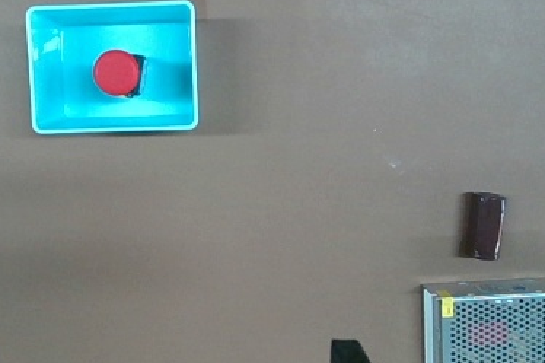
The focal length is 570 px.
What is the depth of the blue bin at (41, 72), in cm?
53.6
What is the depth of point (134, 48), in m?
0.550
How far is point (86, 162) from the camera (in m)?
0.563
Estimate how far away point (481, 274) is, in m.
0.559
